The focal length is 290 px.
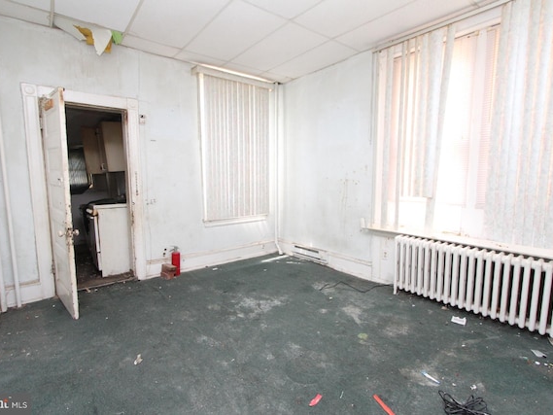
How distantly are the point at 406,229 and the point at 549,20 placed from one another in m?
2.09

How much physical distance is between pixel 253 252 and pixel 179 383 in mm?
2945

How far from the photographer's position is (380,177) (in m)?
3.57

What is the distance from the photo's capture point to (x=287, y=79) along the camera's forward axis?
15.1 ft

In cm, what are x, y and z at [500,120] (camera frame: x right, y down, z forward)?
(196, -77, 256)

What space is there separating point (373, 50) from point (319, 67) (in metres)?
0.84

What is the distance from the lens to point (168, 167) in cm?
387

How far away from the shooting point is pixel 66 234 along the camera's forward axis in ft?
8.60

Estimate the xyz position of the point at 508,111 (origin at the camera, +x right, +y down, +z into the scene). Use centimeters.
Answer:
(200, -83, 251)

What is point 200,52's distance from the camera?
3.56 m

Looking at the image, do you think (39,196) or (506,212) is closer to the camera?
(506,212)

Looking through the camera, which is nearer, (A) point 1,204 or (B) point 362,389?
(B) point 362,389

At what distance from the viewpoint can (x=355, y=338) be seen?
2.42 metres

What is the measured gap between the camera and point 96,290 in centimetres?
341

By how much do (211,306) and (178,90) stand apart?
9.17ft

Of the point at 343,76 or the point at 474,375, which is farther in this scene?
the point at 343,76

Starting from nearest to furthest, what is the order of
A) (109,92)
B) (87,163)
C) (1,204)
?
(1,204) → (109,92) → (87,163)

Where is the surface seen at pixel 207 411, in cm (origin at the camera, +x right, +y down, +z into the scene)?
(-40, 118, 168)

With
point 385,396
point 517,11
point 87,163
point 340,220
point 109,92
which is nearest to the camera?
point 385,396

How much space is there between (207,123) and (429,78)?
279cm

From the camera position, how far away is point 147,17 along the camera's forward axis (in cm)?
272

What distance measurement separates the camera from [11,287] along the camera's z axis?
115 inches

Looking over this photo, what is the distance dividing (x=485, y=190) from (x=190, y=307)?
310cm
